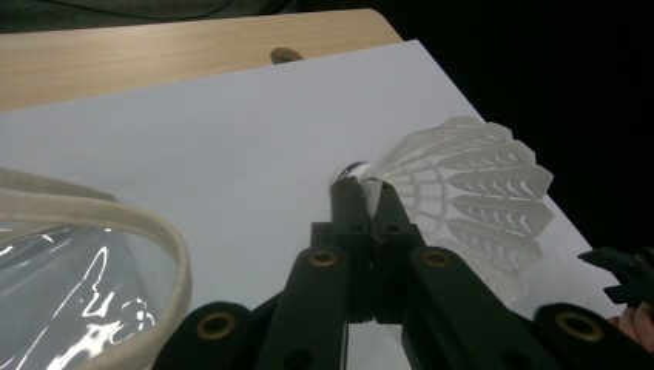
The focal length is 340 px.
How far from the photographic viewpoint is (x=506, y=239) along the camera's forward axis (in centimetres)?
15.3

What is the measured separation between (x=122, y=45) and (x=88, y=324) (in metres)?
0.28

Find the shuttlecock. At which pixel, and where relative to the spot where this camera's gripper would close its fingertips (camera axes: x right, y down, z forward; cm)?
(469, 191), offset (6.0, -0.4, 5.1)

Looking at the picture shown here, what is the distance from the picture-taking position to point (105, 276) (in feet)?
0.77

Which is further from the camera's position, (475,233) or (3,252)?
(3,252)

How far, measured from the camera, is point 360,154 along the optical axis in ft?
1.27

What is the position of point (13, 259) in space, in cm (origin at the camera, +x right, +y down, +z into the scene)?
(-20.7, 4.9, 21.9)

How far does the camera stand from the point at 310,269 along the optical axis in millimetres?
69

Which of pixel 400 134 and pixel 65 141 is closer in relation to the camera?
pixel 65 141

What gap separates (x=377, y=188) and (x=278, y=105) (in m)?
0.28

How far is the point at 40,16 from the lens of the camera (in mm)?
1025

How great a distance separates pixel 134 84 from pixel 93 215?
0.26 metres

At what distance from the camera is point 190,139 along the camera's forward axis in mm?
309

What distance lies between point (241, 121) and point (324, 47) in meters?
0.22

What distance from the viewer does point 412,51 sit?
535 millimetres

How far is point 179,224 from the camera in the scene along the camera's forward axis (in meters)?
0.27

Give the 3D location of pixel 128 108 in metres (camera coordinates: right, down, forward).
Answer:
(-0.178, -0.068, 0.298)

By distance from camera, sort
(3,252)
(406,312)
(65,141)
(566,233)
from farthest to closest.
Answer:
1. (566,233)
2. (65,141)
3. (3,252)
4. (406,312)
